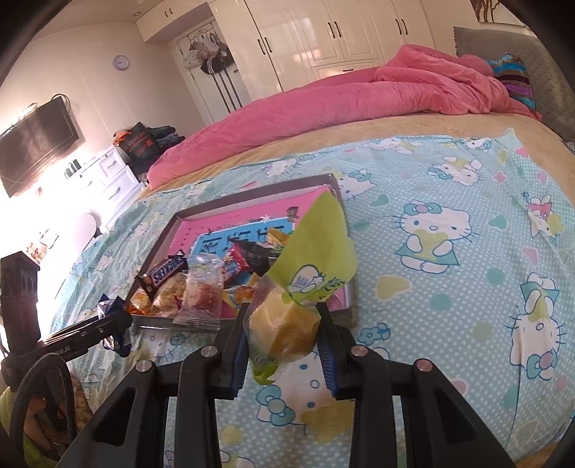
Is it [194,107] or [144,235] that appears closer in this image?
[144,235]

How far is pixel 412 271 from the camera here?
194 mm

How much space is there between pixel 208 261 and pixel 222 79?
134.37 inches

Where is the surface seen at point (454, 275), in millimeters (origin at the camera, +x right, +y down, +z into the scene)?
(166, 23, 169)

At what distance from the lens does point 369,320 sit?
7.06 inches

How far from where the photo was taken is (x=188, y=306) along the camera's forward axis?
19.2 cm

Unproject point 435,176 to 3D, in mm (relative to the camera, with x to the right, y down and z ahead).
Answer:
(230, -115, 268)

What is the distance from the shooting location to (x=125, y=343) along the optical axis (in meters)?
0.170

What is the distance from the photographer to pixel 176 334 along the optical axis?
232mm

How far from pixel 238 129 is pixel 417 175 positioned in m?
0.536

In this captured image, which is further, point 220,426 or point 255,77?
point 255,77

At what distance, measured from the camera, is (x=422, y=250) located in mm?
203

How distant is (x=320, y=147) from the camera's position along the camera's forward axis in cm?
45.6

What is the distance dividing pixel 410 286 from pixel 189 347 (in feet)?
0.789

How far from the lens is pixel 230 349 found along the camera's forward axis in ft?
0.260

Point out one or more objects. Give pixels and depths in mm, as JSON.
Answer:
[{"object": "green-wrapped cake packet", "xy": [306, 288], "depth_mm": 90}]

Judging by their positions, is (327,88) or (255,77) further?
(255,77)

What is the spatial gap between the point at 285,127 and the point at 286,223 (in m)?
0.420
